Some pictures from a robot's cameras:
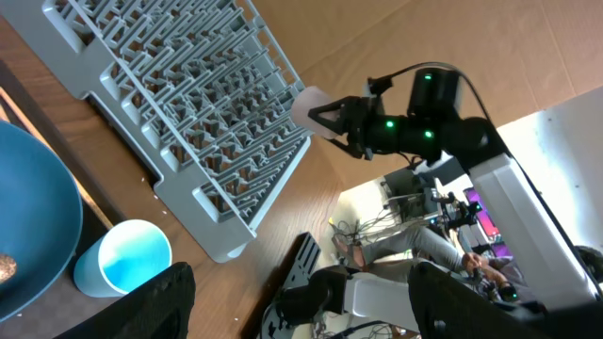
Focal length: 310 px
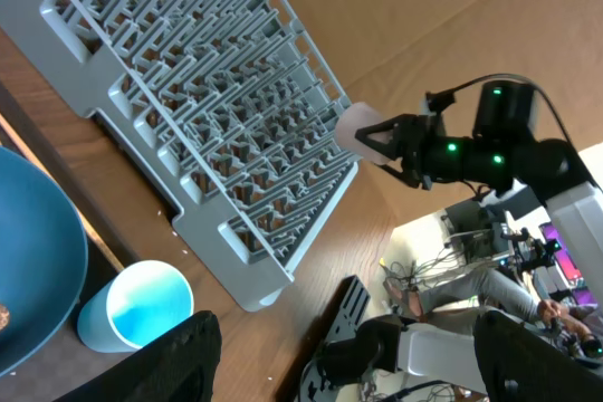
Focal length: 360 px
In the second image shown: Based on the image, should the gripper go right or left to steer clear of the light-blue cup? right
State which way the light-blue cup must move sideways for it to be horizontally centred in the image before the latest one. right
